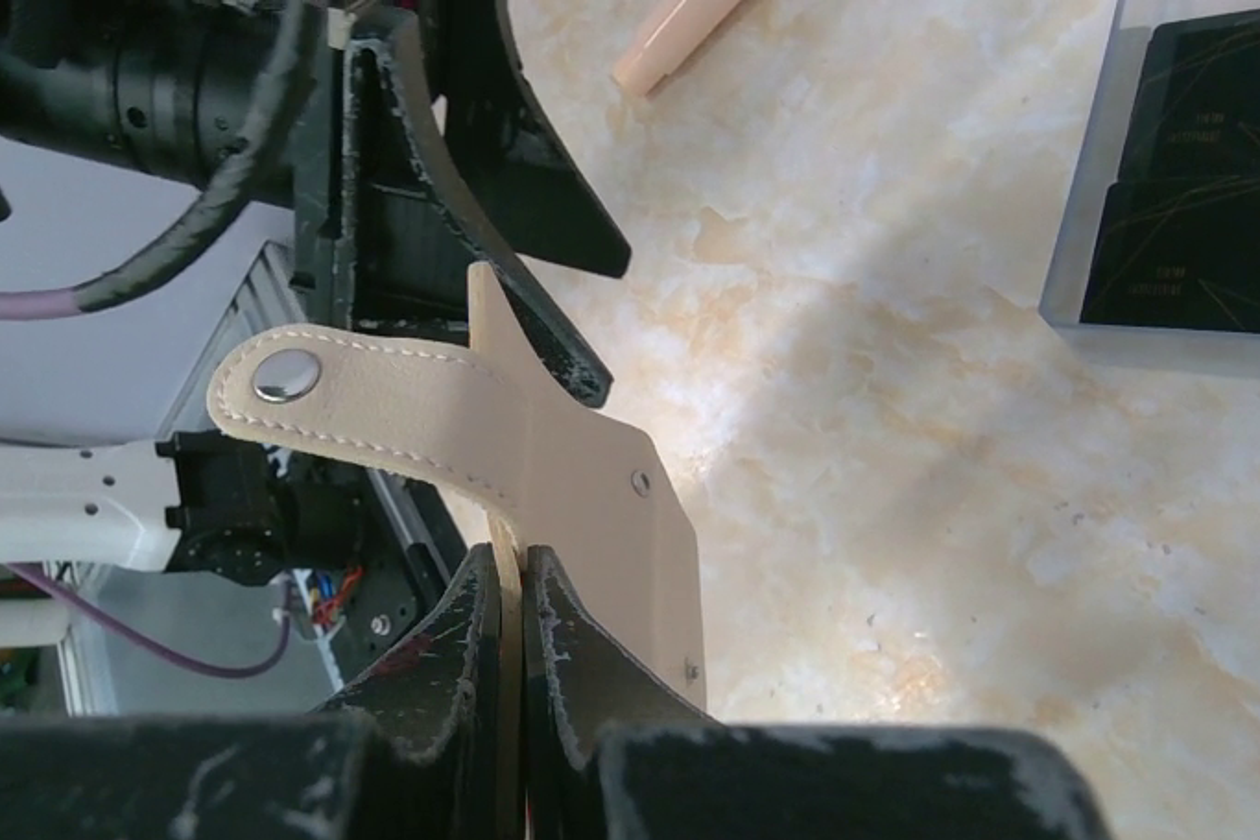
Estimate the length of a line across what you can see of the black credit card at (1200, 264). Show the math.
Physical size ≈ 5.2 cm
Edges: (1200, 180), (1200, 329)
Apparent size = 329 − 180 = 149 px
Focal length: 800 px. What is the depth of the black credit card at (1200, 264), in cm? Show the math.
Distance from the camera = focal length × physical size ÷ apparent size = 800 × 5.2 ÷ 149 = 27.9 cm
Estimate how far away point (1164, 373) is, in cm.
28.4
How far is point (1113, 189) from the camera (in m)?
0.29
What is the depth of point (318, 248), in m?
0.20
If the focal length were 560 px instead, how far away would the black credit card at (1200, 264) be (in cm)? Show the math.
Distance from the camera = focal length × physical size ÷ apparent size = 560 × 5.2 ÷ 149 = 19.5 cm
